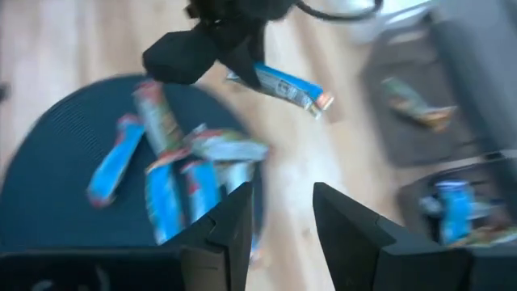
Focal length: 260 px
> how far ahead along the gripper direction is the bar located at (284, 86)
7.4in
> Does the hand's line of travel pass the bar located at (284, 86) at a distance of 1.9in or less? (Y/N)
Y
